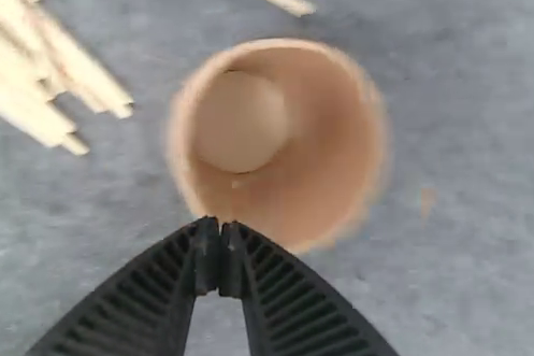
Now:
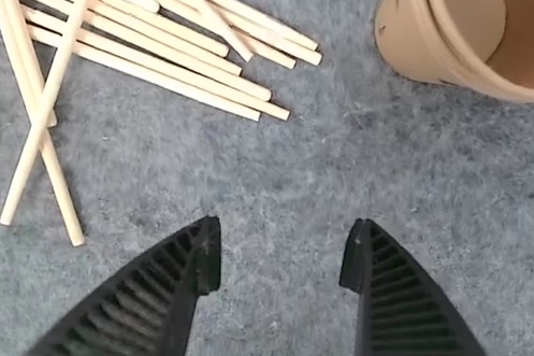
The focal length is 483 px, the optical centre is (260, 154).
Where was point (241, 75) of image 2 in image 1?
[50, 102]
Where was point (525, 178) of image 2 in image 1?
hidden
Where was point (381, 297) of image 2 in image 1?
on the gripper
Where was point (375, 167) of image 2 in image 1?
[148, 218]
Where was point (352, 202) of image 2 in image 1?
[118, 243]
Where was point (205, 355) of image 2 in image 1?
out of view
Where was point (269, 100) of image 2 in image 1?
[71, 132]
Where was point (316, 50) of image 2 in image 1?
[130, 103]
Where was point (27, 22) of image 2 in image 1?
out of view
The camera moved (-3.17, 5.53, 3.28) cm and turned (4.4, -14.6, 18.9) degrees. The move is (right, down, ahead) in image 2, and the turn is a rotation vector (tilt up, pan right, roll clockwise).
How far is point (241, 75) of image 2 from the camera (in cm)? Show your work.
In image 1: (50, 102)
Lens distortion: small
Corrected for the turn = (50, 102) rotated by (-4.4, 14.6, -18.9) degrees = (183, 188)
Shift in y = 188 - 75 = 113 px
Pixels from centre = 188 - 154 = 34 px
Depth = (focal length * move down - pixels from centre * move ahead) / shift = (483 * 5.53 - 34 * 3.28) / 113 = (2670.99 - 111.52) / 113 = 2559.47 / 113 = 22.7 cm
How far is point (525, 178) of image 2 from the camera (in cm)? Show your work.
In image 1: hidden, so can't triangulate
Estimated depth: about 23.4 cm
